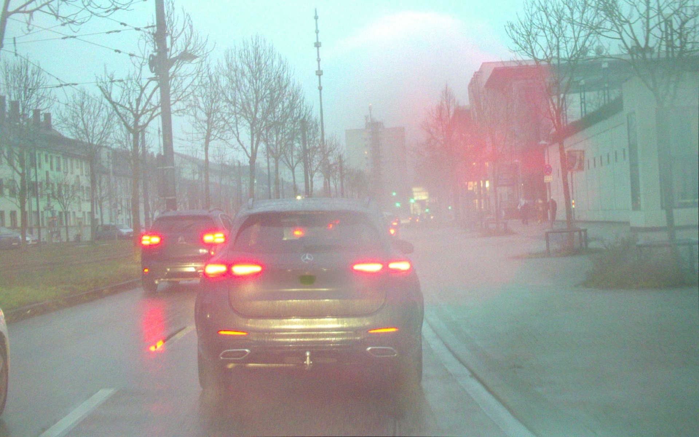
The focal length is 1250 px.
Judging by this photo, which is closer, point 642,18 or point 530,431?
point 530,431

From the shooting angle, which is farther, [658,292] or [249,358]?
[658,292]

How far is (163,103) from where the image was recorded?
3346 centimetres

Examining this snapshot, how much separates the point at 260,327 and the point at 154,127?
25.6 m

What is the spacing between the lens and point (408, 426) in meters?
9.28

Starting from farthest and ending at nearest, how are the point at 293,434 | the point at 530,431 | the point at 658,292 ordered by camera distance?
1. the point at 658,292
2. the point at 293,434
3. the point at 530,431

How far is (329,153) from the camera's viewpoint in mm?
9368

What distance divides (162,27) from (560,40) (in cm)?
1064

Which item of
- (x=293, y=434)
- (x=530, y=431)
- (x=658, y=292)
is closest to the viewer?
(x=530, y=431)

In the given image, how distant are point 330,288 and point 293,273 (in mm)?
303

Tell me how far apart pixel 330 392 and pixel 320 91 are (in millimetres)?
2230

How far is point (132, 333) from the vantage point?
30.3 feet

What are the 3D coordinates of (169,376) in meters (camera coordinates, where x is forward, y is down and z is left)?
(9.28, 1.20, 1.32)

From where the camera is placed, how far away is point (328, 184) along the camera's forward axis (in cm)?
937

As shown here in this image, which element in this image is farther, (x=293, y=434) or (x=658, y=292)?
(x=658, y=292)

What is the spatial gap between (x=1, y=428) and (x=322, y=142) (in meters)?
3.10

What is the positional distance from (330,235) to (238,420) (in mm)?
1527

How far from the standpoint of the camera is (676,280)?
742 inches

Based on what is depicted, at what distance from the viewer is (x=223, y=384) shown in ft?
30.4

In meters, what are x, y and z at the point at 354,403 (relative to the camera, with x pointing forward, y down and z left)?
(9.25, 1.39, -0.05)

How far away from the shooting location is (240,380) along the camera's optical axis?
930cm

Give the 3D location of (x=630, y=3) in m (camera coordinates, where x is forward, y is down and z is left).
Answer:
(21.14, -3.54, -4.79)

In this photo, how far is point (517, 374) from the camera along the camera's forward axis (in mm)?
11115
